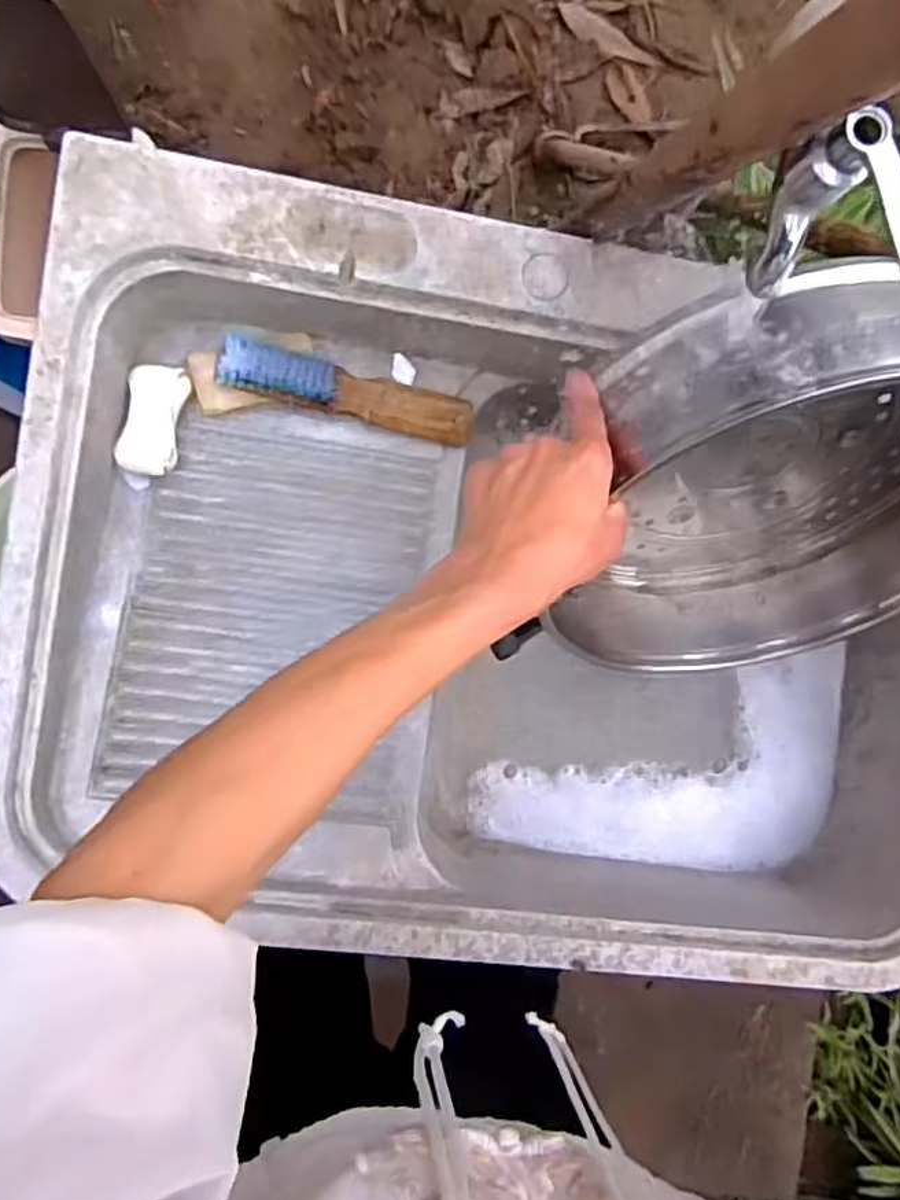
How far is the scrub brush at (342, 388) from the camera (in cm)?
64.6
